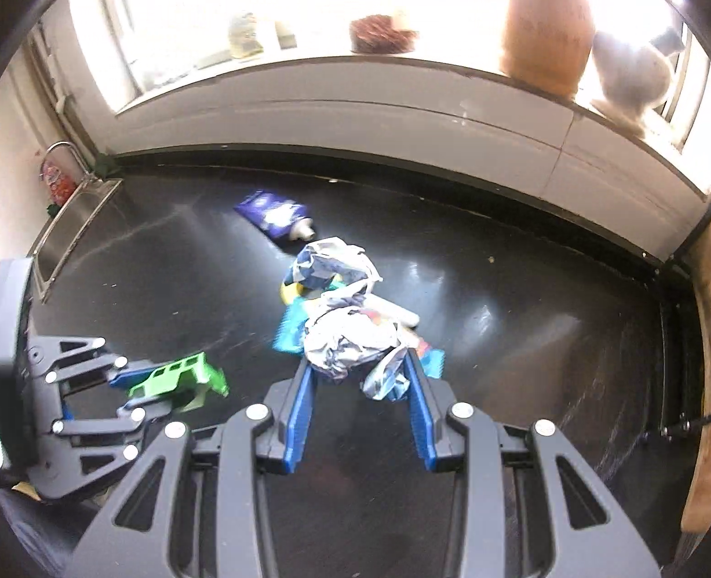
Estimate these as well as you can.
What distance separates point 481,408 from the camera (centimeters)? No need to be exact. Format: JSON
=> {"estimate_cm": 20}
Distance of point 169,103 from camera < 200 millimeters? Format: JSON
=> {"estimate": false}
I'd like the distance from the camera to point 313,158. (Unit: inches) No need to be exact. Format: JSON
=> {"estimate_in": 13}
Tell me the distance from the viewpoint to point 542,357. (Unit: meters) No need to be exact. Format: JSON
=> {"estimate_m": 0.21}
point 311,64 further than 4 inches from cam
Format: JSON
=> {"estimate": true}
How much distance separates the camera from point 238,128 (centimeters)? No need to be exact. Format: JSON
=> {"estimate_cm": 35}
